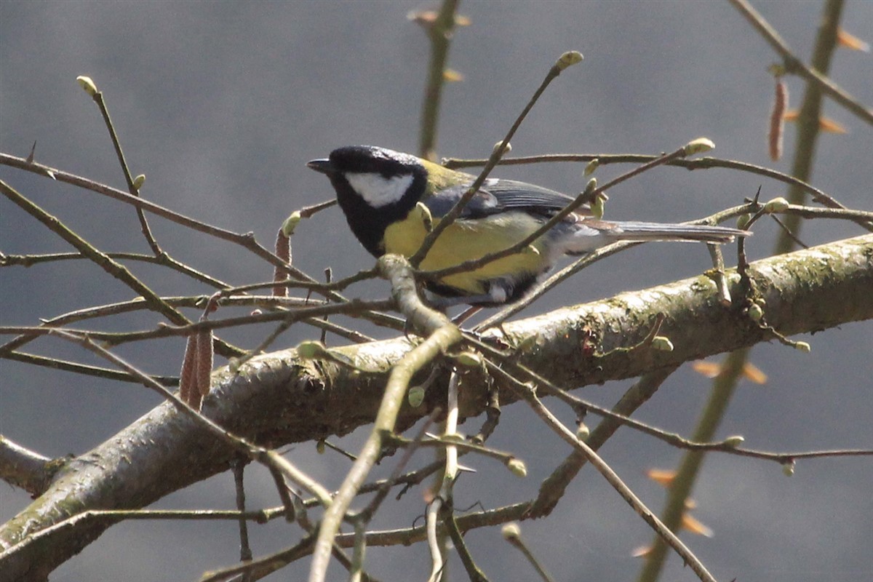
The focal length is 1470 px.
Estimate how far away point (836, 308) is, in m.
0.412
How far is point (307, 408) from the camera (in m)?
0.357
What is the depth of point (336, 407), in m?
0.360
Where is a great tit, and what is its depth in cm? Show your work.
Pixel: (479, 226)
Edge pixels: (311, 166), (747, 233)
Size in the image = sqrt((747 - 311)**2 + (233 - 166)**2) = 441 px
Actual size ~ 13.8 cm
Depth = focal length * actual size / size in the image = 1470 * 13.8 / 441 = 46.0 cm
